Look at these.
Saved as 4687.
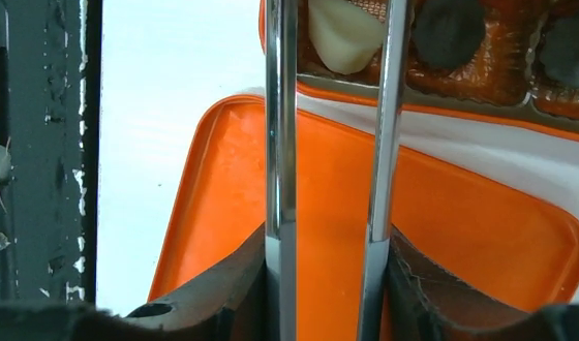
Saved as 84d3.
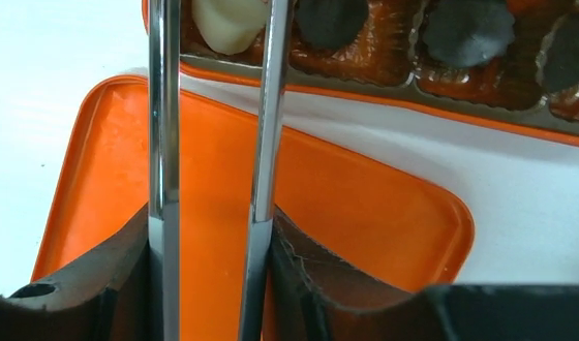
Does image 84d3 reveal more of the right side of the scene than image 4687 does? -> yes
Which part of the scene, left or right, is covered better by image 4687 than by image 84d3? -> left
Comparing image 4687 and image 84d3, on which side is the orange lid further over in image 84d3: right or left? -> left
